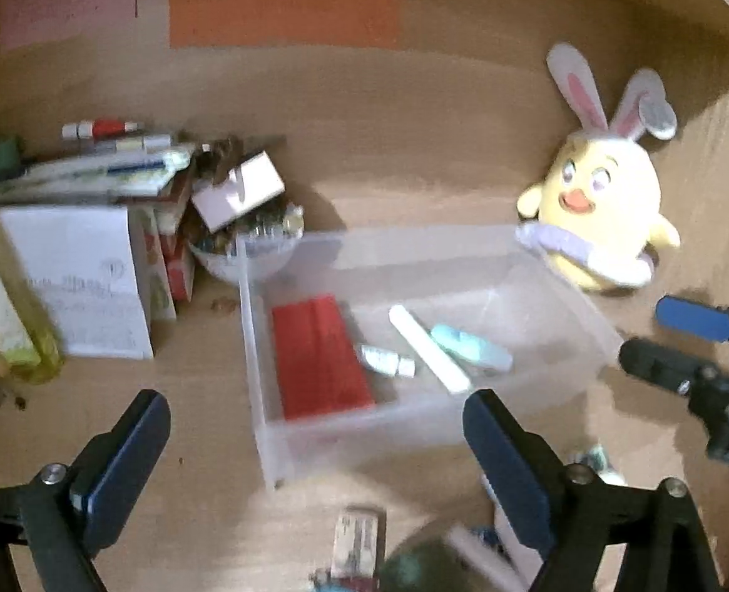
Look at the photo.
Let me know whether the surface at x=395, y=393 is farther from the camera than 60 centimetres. No.
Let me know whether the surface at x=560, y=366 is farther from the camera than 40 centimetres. No.
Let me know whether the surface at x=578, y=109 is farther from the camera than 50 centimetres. No.
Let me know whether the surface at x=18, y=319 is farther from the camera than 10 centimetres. Yes.
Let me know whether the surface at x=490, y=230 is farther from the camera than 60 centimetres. No.
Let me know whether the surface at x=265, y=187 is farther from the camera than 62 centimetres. No.
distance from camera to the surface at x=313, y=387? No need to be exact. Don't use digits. Twenty-four centimetres.
